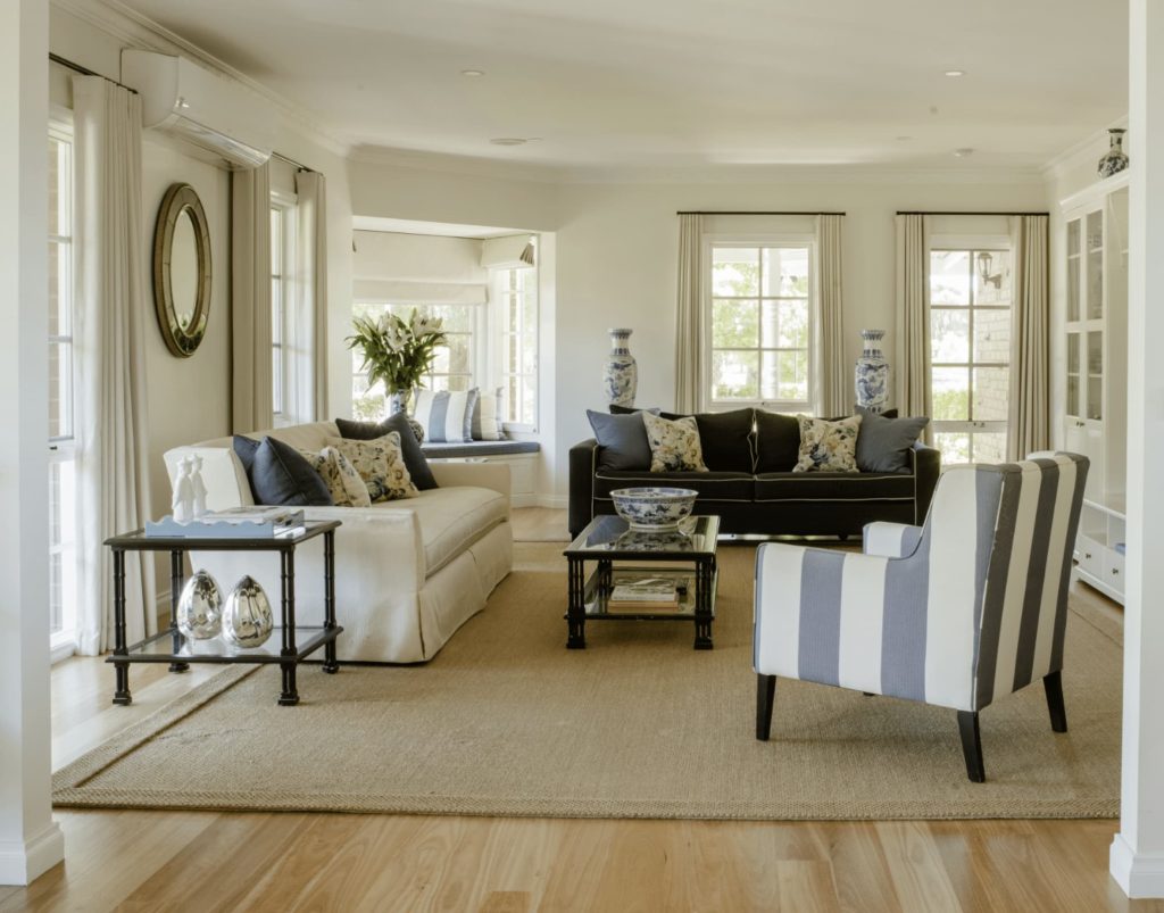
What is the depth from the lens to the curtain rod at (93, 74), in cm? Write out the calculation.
Opposite edges: (48, 55), (137, 94)
Actual size across the view ~ 38.1 cm
Apparent size = sqrt((137 - 48)**2 + (94 - 55)**2) = 97 px
Focal length ~ 1230 px
Depth = focal length * actual size / apparent size = 1230 * 38.1 / 97 = 483.1 cm
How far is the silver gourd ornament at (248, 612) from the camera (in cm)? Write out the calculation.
Opposite edges: (248, 575), (248, 649)
Actual size across the view ~ 23.7 cm
Apparent size = 649 - 575 = 74 px
Depth = focal length * actual size / apparent size = 1230 * 23.7 / 74 = 393.9 cm
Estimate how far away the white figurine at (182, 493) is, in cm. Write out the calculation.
Opposite edges: (183, 458), (184, 521)
Actual size across the view ~ 21.3 cm
Apparent size = sqrt((184 - 183)**2 + (521 - 458)**2) = 63 px
Depth = focal length * actual size / apparent size = 1230 * 21.3 / 63 = 415.9 cm
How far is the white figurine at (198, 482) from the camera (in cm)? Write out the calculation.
Opposite edges: (198, 456), (200, 516)
Actual size across the view ~ 20.5 cm
Apparent size = sqrt((200 - 198)**2 + (516 - 456)**2) = 60 px
Depth = focal length * actual size / apparent size = 1230 * 20.5 / 60 = 420.2 cm
